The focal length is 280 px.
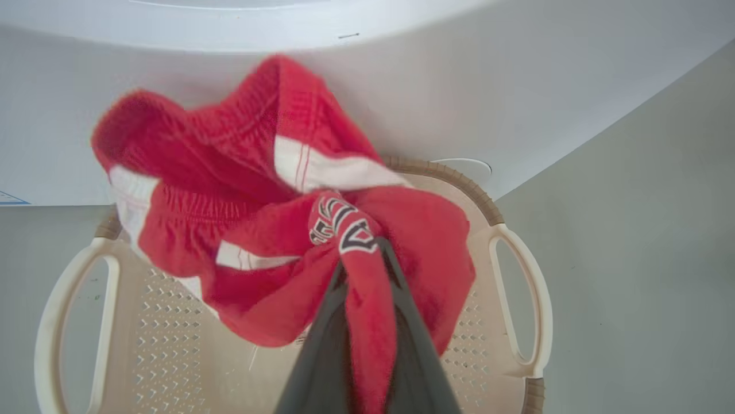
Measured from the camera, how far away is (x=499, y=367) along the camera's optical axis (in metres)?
0.204

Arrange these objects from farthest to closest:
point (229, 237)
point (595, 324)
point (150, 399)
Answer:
1. point (595, 324)
2. point (150, 399)
3. point (229, 237)

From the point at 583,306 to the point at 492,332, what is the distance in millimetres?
326

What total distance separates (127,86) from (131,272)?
0.461 ft

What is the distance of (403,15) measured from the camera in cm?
13.3

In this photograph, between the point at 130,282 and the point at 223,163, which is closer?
the point at 223,163

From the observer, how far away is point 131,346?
0.214m

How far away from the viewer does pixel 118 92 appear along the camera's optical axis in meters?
0.192

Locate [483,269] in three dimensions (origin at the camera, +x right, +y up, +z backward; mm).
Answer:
(93, -40, -226)

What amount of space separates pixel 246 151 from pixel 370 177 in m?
0.061

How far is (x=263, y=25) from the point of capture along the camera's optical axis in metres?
0.139

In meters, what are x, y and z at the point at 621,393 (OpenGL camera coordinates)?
(0.384, -0.263, -0.401)

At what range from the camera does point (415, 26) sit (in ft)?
0.441

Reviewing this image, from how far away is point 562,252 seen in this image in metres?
0.448

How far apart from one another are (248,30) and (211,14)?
0.019 meters

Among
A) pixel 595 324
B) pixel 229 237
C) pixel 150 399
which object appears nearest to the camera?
pixel 229 237

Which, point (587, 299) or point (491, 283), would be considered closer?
point (491, 283)

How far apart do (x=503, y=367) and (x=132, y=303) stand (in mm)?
292

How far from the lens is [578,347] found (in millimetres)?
407

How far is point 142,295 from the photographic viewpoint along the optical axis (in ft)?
0.741

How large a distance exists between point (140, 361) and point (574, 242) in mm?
589

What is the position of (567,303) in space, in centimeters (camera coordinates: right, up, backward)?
(30.8, -12.8, -42.3)

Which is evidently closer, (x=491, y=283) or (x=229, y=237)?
(x=229, y=237)
